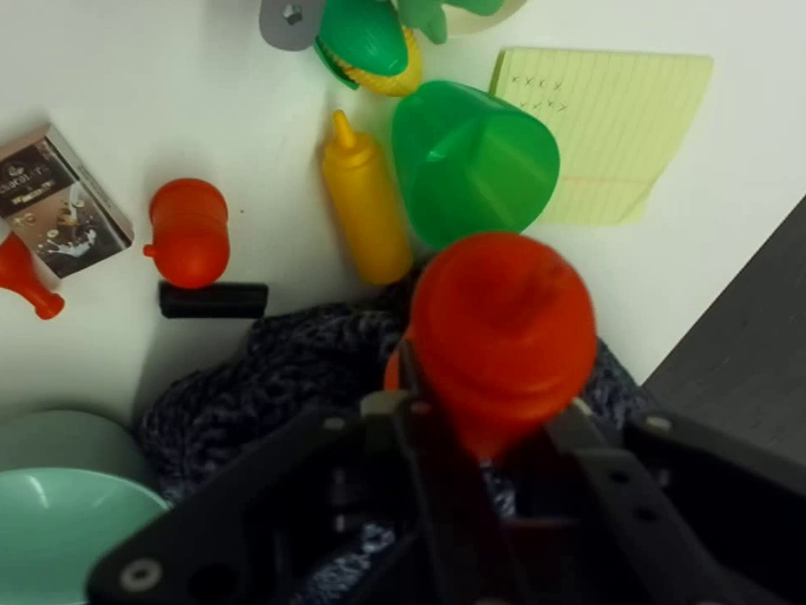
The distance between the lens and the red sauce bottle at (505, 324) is 4.8 in.
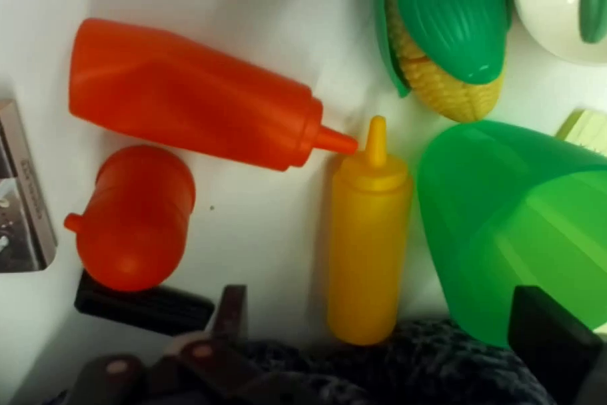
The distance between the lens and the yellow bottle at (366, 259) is 8.9 in.
